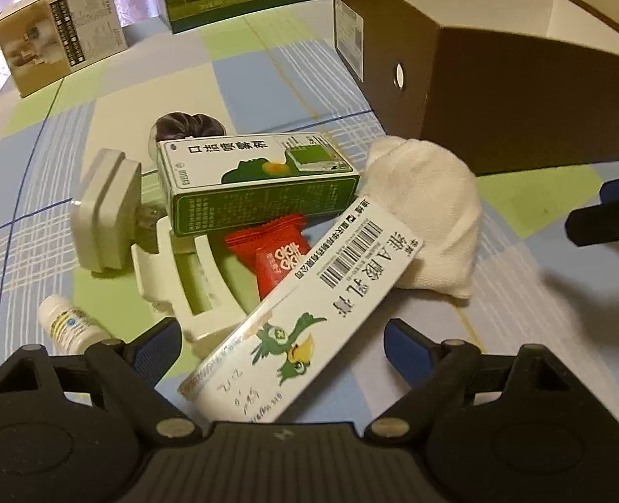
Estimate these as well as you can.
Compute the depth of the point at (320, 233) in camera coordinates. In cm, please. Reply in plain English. The depth at the point at (320, 233) is 23 cm.
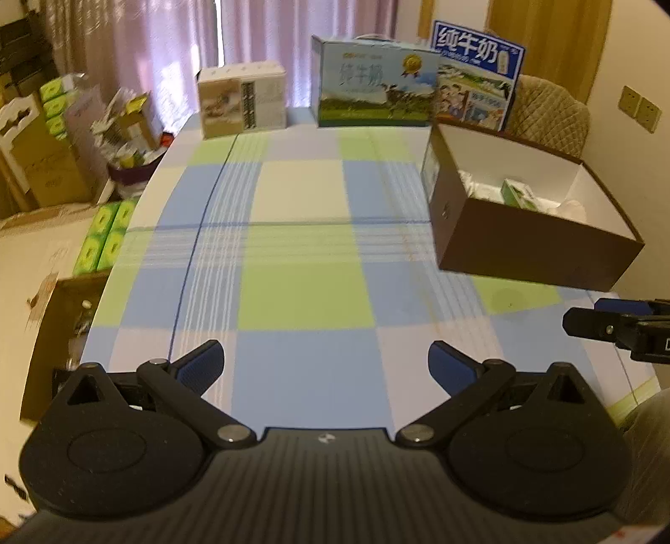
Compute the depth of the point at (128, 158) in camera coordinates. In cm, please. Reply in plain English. The depth at the point at (128, 158) is 89 cm.
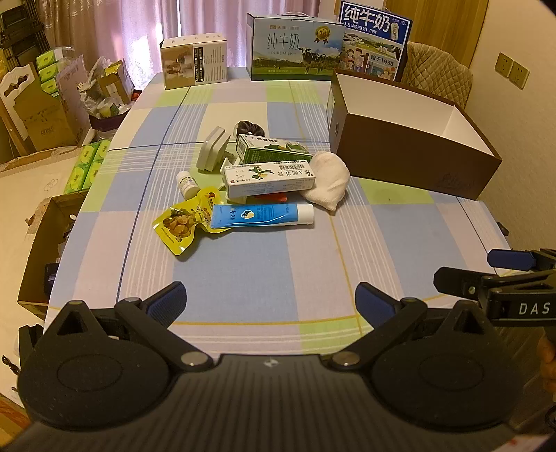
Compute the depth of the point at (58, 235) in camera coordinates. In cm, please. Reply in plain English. The depth at the point at (58, 235) is 57 cm.
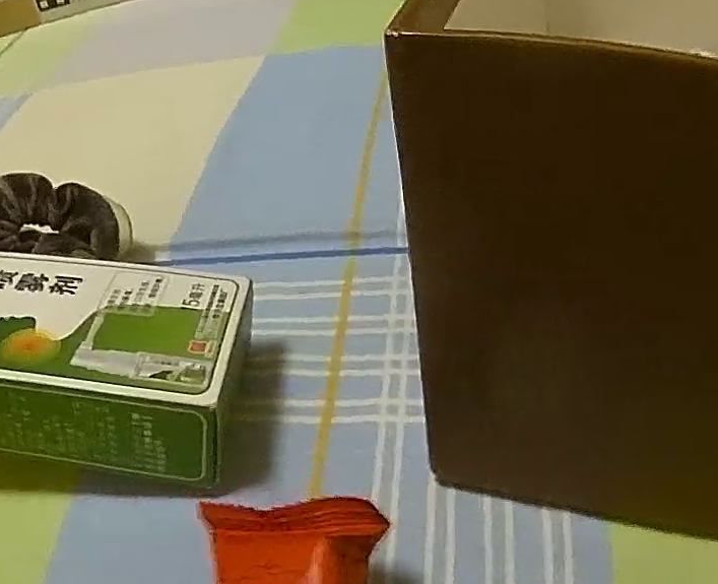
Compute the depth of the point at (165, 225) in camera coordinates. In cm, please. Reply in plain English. The depth at the point at (165, 225) is 30 cm.
